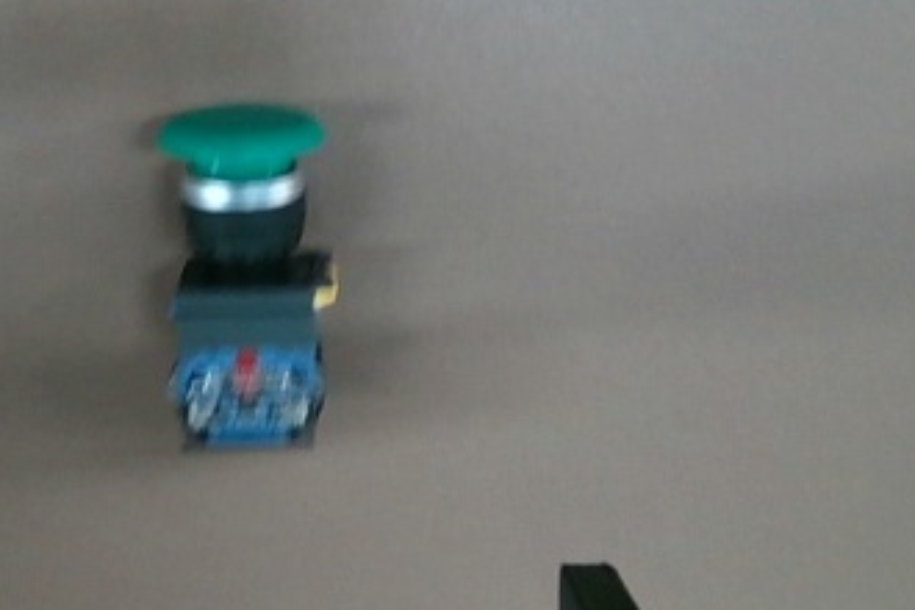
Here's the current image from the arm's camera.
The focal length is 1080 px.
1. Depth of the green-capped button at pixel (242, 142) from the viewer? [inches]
9.7 inches from the camera.
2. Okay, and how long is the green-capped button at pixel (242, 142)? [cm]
It measures roughly 3.8 centimeters.
